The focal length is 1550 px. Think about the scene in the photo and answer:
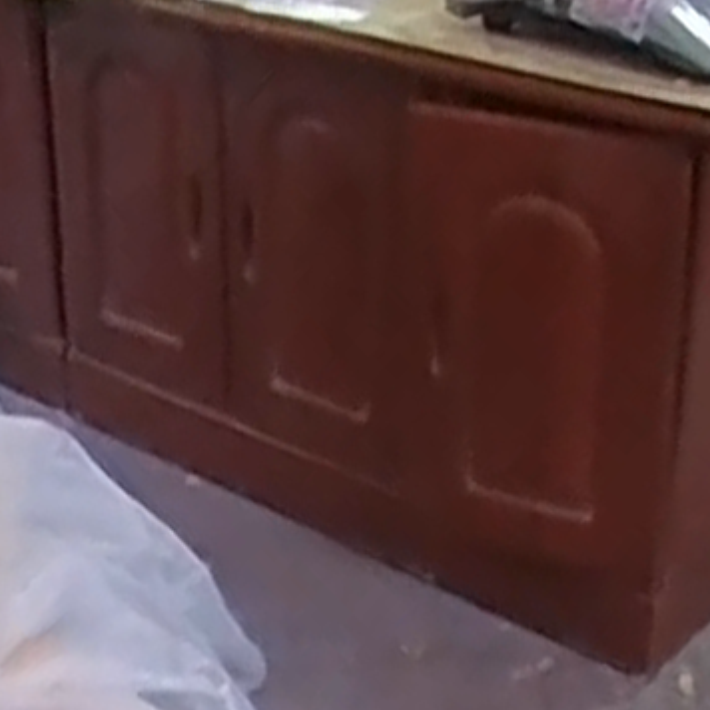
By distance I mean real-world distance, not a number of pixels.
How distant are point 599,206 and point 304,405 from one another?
1.892 ft

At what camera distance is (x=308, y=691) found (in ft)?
6.135

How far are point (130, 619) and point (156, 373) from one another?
3.678 ft

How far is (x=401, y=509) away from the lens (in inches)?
79.81

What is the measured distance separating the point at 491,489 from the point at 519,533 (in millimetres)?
70

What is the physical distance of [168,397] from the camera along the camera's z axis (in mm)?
2213

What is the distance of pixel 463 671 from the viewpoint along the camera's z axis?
1.878m

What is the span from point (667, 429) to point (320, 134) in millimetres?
541

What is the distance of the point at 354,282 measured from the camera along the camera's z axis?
1915mm

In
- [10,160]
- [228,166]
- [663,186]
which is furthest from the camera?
[10,160]

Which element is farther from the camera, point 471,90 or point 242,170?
point 242,170

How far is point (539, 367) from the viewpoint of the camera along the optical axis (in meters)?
1.750

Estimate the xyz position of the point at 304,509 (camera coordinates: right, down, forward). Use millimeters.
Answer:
(-69, 212, 2141)

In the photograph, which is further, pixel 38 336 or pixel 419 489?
pixel 38 336

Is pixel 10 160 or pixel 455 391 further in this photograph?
pixel 10 160

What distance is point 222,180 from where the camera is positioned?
203.7 centimetres

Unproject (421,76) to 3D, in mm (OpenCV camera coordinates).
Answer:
(73, -304, 1688)

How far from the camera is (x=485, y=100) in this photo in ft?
5.399

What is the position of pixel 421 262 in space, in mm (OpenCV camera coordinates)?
(78, -109, 1811)

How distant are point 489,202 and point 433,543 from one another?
525mm

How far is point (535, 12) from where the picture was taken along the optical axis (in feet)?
5.263

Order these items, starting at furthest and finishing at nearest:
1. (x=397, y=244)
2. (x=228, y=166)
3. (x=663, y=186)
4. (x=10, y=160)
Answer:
(x=10, y=160) → (x=228, y=166) → (x=397, y=244) → (x=663, y=186)

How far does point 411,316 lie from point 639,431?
11.96 inches
